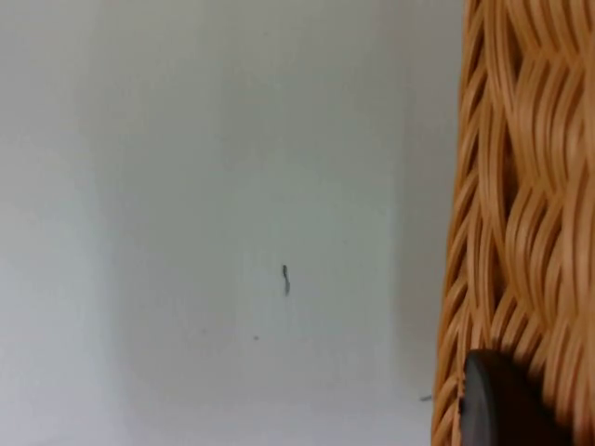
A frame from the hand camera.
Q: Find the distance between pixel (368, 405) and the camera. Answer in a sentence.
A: It's about 267 millimeters away.
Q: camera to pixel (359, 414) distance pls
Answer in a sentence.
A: I'd estimate 267 millimeters.
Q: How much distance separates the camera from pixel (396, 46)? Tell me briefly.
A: Close to 226 millimeters.
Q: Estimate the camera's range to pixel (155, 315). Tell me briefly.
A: About 224 millimeters from the camera.
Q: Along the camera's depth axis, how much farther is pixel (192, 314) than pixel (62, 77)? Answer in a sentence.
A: Depth difference is 35 millimeters.
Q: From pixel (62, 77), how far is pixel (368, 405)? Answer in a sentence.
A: I get 188 millimeters.
